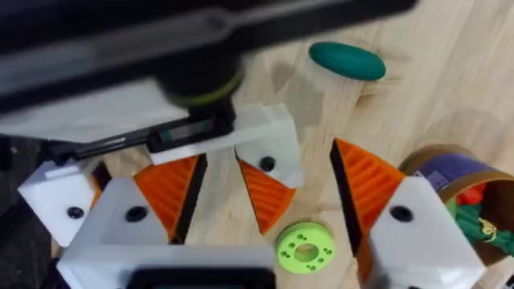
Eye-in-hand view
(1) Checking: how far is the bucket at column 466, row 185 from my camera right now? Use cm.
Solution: 31.4
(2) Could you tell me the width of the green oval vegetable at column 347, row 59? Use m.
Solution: 0.032
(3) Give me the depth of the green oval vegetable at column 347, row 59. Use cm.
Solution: 31.6
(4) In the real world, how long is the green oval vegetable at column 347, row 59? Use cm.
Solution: 8.8
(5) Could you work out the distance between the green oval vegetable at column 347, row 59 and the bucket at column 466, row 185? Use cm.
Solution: 18.5
